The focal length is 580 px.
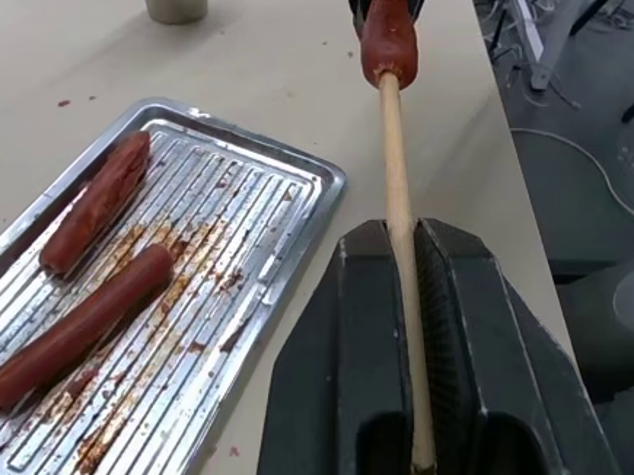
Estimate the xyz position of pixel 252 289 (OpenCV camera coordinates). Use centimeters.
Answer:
(-3.1, 2.4, 27.9)

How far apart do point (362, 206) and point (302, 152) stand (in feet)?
0.171

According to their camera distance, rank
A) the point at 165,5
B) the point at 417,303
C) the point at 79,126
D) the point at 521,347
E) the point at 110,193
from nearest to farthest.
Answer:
the point at 521,347 < the point at 417,303 < the point at 110,193 < the point at 79,126 < the point at 165,5

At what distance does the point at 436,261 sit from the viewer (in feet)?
0.259

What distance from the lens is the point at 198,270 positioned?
0.944 ft

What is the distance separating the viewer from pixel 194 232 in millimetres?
303

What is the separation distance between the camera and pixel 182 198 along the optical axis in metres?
0.318

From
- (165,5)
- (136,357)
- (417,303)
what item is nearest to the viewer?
(417,303)

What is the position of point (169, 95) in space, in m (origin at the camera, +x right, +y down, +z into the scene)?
(-0.097, -0.094, 0.381)

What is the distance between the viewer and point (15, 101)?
0.374 m

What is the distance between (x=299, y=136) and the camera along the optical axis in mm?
356

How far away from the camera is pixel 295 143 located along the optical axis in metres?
0.352

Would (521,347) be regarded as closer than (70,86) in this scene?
Yes

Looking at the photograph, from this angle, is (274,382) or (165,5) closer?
(274,382)

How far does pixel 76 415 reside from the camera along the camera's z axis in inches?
9.45

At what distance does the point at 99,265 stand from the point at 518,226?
0.219m

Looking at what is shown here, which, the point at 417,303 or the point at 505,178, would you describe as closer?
the point at 417,303

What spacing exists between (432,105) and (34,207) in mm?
247

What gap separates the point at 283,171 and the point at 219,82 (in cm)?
10.0

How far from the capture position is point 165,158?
0.337 m

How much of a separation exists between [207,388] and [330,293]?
7.33 inches

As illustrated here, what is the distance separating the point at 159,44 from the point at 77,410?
27.6cm

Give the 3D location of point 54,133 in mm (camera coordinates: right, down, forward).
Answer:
(-158, -63, 353)
